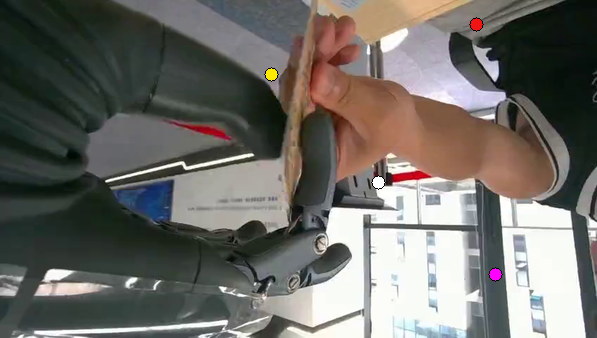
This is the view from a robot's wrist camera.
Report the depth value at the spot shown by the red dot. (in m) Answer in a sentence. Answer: I'd estimate 0.64 m.
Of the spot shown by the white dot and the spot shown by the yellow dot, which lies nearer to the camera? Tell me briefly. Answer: The spot shown by the white dot.
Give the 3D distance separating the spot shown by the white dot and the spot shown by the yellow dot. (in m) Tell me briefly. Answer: Best guess: 1.31 m.
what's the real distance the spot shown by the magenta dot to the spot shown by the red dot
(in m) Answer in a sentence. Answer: They're about 2.78 m apart.
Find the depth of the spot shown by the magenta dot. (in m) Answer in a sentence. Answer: The spot shown by the magenta dot sits about 2.71 m away.
